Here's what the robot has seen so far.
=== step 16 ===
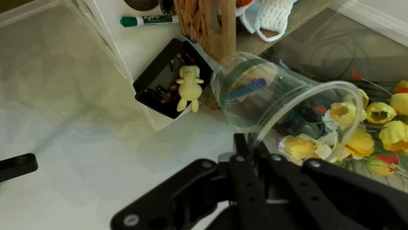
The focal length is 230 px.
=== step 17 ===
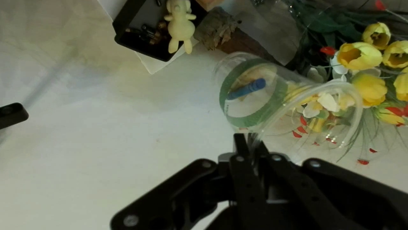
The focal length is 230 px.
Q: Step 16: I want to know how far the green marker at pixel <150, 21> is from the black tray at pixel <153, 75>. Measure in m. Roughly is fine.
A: 0.12
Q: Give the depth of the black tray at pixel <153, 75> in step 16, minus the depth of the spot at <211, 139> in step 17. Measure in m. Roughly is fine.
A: -0.10
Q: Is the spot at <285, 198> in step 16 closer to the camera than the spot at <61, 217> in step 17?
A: yes
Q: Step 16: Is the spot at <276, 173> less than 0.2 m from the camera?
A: yes
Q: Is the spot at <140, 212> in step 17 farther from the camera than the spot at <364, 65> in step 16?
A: no
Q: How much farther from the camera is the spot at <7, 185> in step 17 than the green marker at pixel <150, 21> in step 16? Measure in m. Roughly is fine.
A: 0.23
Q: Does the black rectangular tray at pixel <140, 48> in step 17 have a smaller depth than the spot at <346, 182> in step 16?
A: no
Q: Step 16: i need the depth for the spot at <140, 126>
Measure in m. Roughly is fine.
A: 0.77
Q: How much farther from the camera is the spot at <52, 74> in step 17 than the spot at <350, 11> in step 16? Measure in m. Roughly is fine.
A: 0.25
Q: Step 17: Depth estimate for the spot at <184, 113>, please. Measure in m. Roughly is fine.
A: 0.67
